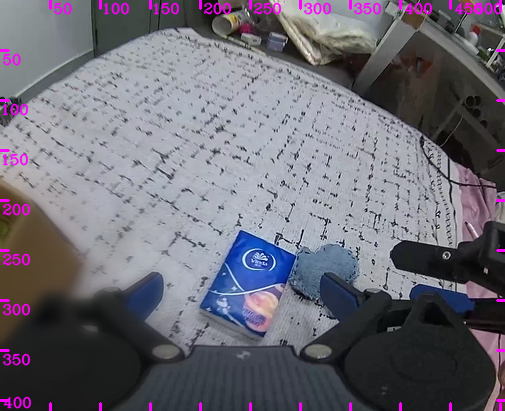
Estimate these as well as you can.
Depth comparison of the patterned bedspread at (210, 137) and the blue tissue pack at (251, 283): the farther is the patterned bedspread.
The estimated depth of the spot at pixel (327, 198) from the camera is two hundred seventy-five millimetres.
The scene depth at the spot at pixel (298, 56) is five hundred fifty-eight millimetres.
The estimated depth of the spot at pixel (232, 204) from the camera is two hundred forty-three millimetres.
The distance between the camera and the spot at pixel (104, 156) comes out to two hundred forty-two millimetres.
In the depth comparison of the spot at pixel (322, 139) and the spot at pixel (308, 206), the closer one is the spot at pixel (308, 206).
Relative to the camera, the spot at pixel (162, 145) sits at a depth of two hundred sixty-seven millimetres.
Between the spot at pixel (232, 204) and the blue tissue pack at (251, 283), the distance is eighty-six millimetres.
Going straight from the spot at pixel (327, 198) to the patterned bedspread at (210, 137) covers one hundred forty-seven millimetres.
